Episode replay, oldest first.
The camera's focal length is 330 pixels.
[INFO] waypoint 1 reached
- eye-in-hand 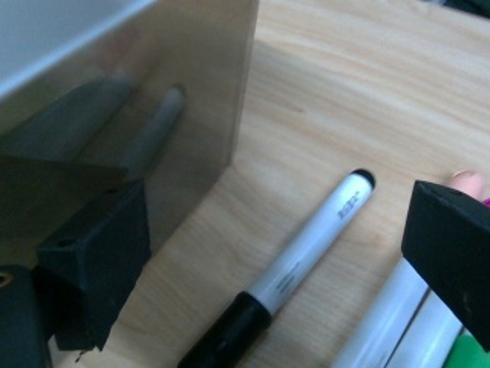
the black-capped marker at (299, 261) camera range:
14 cm
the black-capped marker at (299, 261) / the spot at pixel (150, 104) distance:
9 cm
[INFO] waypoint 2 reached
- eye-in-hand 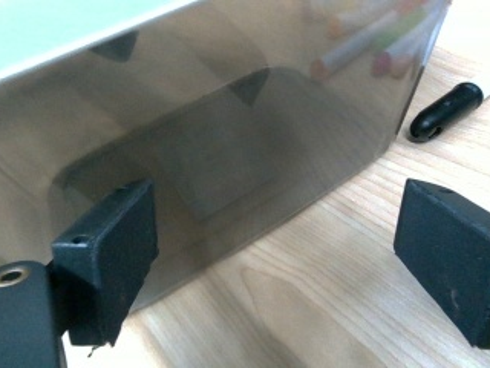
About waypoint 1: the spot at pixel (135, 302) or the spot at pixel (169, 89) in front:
the spot at pixel (169, 89)
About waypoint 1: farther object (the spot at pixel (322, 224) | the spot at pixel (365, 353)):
the spot at pixel (322, 224)
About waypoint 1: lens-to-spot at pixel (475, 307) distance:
7 cm
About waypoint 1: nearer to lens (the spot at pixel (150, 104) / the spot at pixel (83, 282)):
the spot at pixel (83, 282)
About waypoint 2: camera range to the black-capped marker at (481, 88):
19 cm
